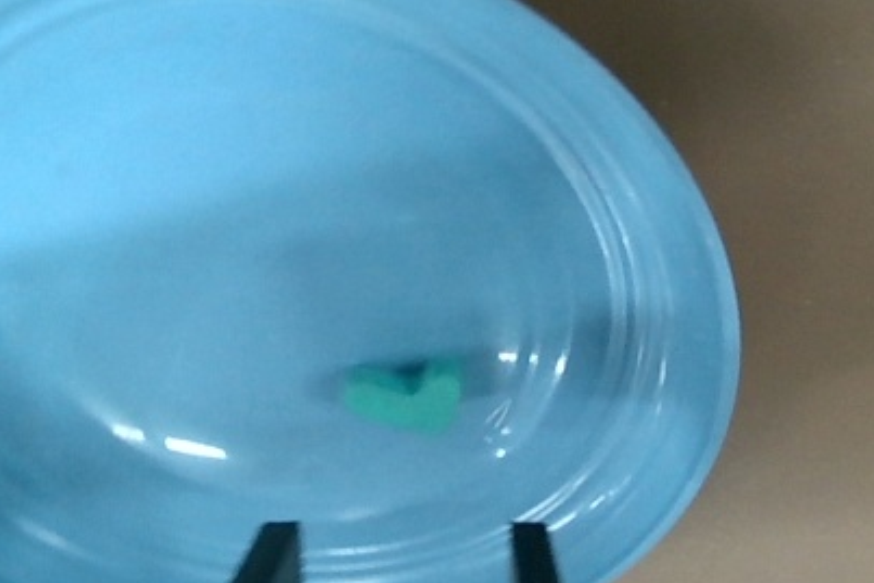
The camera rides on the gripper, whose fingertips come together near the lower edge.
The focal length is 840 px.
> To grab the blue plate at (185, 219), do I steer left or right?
left
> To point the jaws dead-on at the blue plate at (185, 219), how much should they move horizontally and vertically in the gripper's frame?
4.3 cm to the left, 6.8 cm up
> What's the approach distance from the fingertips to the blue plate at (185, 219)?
around 0.9 cm
